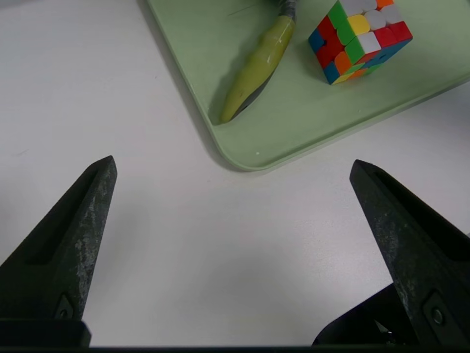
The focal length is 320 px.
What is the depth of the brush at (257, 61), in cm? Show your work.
Physical span ≈ 2.6 cm
Edges: (248, 56), (274, 71)
Span in pixels = √((274 − 248)² + (71 − 56)²) = 30 px
Distance from the camera = focal length × physical span ÷ span in pixels = 320 × 2.6 ÷ 30 = 27.7 cm
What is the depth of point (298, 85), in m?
0.31
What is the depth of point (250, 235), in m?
0.27
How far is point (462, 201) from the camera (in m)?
0.32
